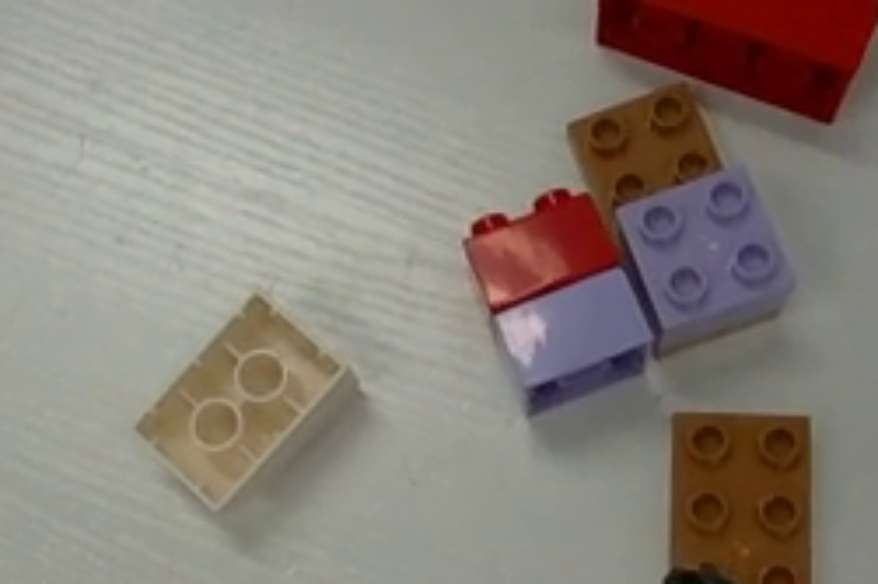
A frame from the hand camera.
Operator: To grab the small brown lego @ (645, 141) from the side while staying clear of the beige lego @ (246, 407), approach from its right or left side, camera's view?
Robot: right
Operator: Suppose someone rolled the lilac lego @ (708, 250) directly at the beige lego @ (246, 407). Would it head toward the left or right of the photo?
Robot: left
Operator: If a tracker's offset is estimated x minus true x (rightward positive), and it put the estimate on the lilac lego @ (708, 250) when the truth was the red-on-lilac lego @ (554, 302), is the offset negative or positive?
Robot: positive
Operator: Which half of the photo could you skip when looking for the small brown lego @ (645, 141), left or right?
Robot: left
